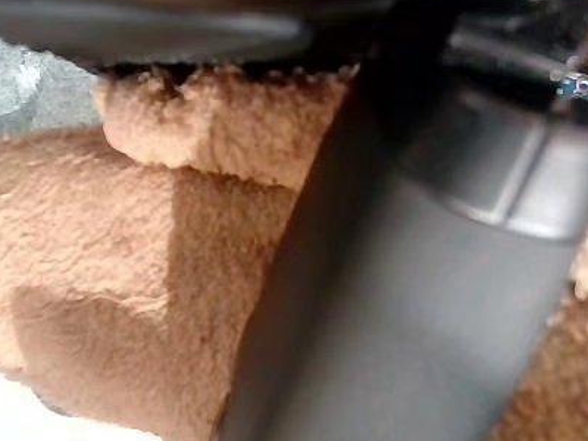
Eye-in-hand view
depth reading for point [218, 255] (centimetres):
7.5
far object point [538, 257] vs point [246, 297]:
point [246, 297]
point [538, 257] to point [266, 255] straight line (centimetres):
3.9
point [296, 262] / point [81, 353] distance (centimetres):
4.7
